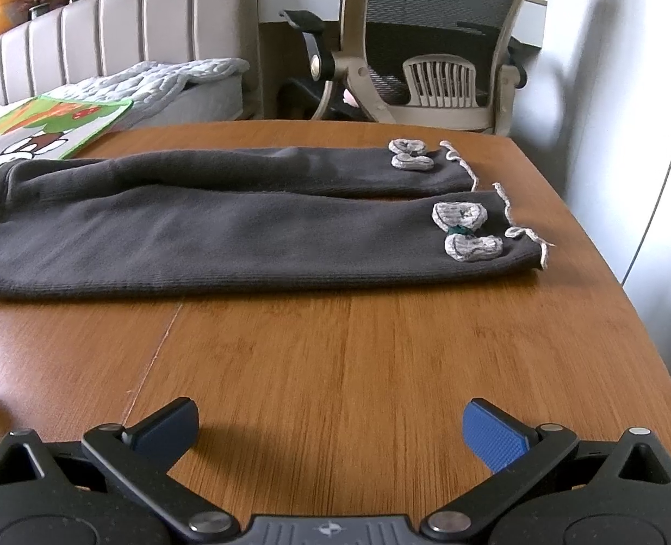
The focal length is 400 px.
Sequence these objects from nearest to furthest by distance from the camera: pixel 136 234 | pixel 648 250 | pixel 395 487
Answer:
pixel 395 487, pixel 136 234, pixel 648 250

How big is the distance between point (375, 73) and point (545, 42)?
737 millimetres

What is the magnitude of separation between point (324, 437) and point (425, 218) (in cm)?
16.2

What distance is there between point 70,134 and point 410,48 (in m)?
0.688

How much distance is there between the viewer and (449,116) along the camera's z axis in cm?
84.6

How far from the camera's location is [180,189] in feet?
0.940

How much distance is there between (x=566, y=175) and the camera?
987mm

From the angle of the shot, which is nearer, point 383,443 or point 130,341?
point 383,443

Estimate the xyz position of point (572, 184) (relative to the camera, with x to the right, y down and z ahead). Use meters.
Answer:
(0.643, -0.252, 0.955)

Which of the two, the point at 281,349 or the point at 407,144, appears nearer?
the point at 281,349

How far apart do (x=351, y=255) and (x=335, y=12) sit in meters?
1.205

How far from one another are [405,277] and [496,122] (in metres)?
0.855

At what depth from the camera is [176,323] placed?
0.630ft

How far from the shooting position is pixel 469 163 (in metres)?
0.367

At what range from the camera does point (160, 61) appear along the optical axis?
3.735 ft

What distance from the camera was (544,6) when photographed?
0.992m

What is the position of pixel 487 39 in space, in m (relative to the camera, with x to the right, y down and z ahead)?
(0.373, -0.584, 0.836)

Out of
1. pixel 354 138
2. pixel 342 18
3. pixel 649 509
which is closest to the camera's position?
pixel 649 509

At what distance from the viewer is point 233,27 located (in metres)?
1.075

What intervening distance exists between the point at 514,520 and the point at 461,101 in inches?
37.39

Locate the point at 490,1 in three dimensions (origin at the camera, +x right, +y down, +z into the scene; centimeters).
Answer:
(36.2, -64.7, 75.1)

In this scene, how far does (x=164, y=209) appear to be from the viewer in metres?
0.271

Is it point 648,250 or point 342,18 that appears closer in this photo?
point 648,250
